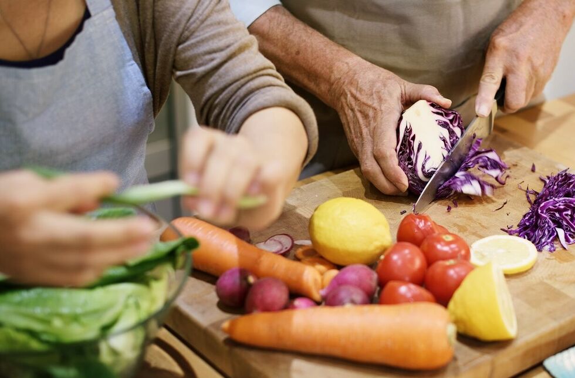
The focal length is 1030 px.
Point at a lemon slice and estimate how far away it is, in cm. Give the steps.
Position in the image: (484, 305)
Opposite edges: (476, 267), (491, 340)
Size in the image = sqrt((491 - 476)**2 + (340 - 267)**2) = 75 px
Actual size ~ 6.2 cm
Distance from the camera = focal length * actual size / size in the image = 1030 * 6.2 / 75 = 85.1 cm
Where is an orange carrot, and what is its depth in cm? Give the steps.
Position in the image: (355, 334)
Opposite edges: (222, 327), (454, 337)
Size in the image = sqrt((454 - 222)**2 + (337 - 327)**2) = 232 px
Actual size ~ 18.9 cm
Distance from the camera = focal length * actual size / size in the image = 1030 * 18.9 / 232 = 83.9 cm
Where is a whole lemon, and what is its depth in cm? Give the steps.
Position in the image: (349, 231)
Opposite edges: (309, 222), (391, 240)
Size in the image = sqrt((391 - 309)**2 + (240 - 222)**2) = 84 px
Actual size ~ 7.7 cm
Distance from the camera = focal length * actual size / size in the image = 1030 * 7.7 / 84 = 94.4 cm
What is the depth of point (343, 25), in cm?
124.2
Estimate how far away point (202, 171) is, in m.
0.752
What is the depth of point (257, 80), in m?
0.958
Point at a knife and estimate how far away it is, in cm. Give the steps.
Position in the image: (460, 151)
Opposite edges: (414, 212), (504, 78)
Size in the image = sqrt((504 - 414)**2 + (212 - 78)**2) = 161 px
Actual size ~ 18.2 cm
Distance from the camera = focal length * actual size / size in the image = 1030 * 18.2 / 161 = 116.4 cm
